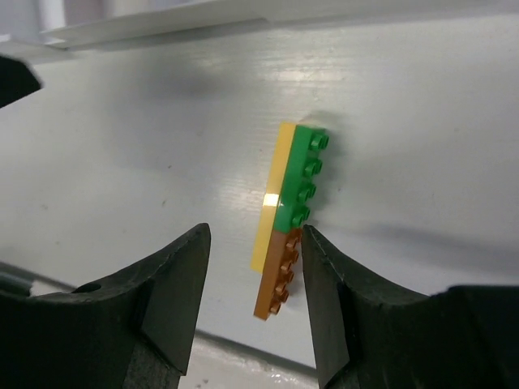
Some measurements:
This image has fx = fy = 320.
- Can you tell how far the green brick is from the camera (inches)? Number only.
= 7
